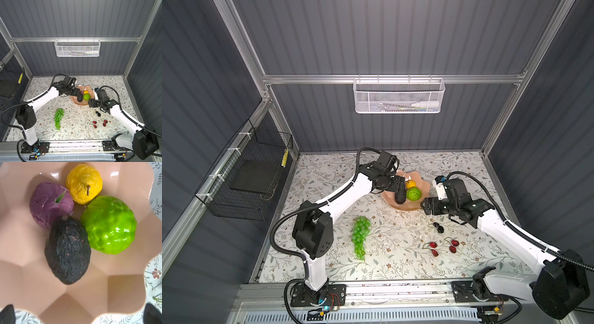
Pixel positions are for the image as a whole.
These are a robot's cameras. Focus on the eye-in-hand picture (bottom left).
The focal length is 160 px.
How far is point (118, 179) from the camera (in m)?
0.251
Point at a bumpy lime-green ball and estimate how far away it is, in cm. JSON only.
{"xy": [109, 224], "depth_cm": 18.9}
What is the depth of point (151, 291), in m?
0.289
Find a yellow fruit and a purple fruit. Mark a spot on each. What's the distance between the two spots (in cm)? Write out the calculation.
Yellow fruit: pixel (84, 183), depth ≈ 20.5 cm
Purple fruit: pixel (50, 206), depth ≈ 19.1 cm
Gap in the image plane ≈ 5.0 cm
Depth gap = 20.5 - 19.1 = 1.4 cm
Straight-line distance = sqrt(gap in the image plane^2 + depth gap^2) = sqrt(5.0^2 + 1.4^2) = 5.2 cm
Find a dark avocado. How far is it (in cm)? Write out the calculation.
Location: (68, 249)
Edge pixels: (59, 279), (78, 220)
Span in pixels = sqrt((78 - 59)^2 + (279 - 220)^2) = 62 px
True span ≈ 7.4 cm
Distance = focal length * true span / span in pixels = 160 * 7.4 / 62 = 19.1 cm
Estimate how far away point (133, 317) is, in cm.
27.4
